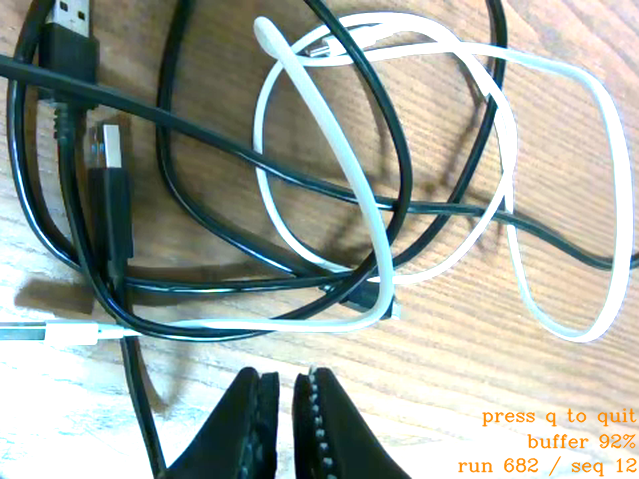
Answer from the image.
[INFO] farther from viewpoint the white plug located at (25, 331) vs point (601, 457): point (601, 457)
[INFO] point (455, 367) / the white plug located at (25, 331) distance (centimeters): 17
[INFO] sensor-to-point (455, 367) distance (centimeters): 19
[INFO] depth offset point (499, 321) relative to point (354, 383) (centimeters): 3
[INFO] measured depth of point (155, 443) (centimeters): 14
